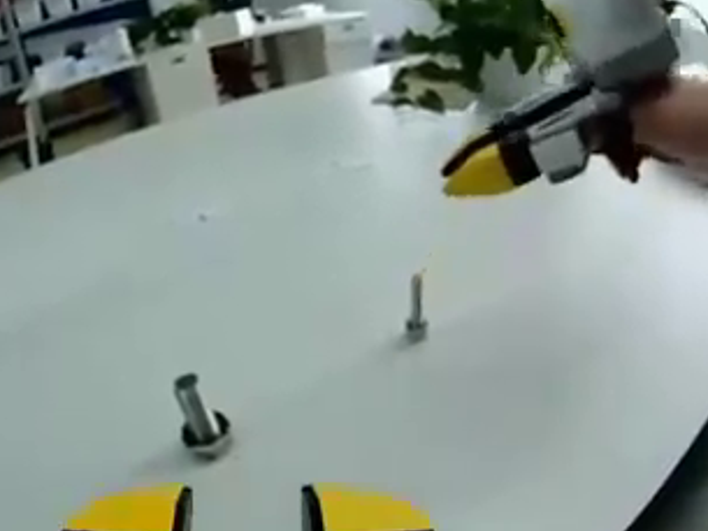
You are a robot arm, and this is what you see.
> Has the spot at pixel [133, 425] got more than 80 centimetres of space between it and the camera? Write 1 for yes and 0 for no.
0
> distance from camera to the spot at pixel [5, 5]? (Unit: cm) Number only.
367
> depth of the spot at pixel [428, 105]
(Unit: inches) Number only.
35
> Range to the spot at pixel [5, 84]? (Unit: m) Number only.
4.01
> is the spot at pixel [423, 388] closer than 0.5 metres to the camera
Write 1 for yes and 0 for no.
1
